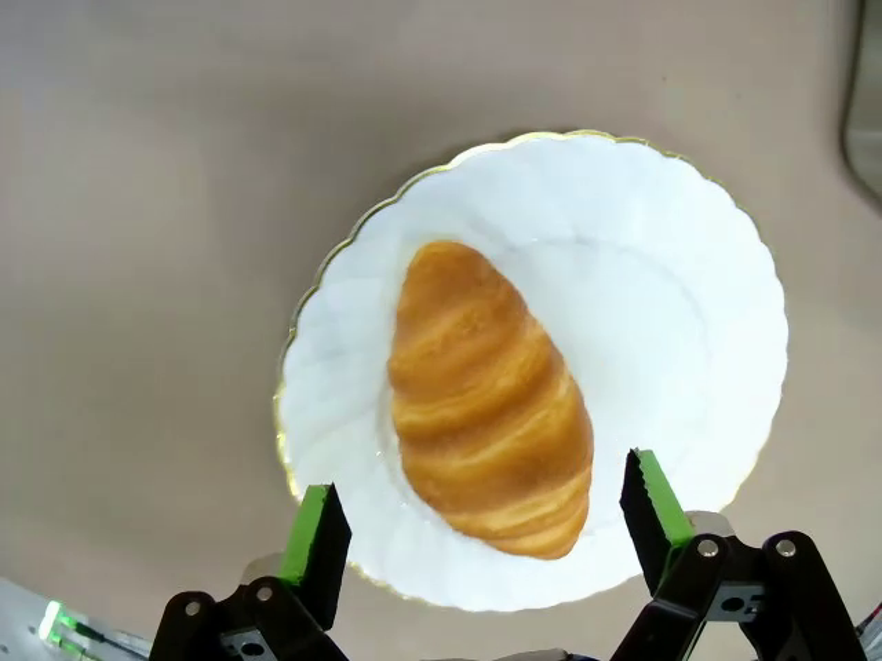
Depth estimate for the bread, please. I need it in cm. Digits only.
15.0
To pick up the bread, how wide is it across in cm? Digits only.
6.5
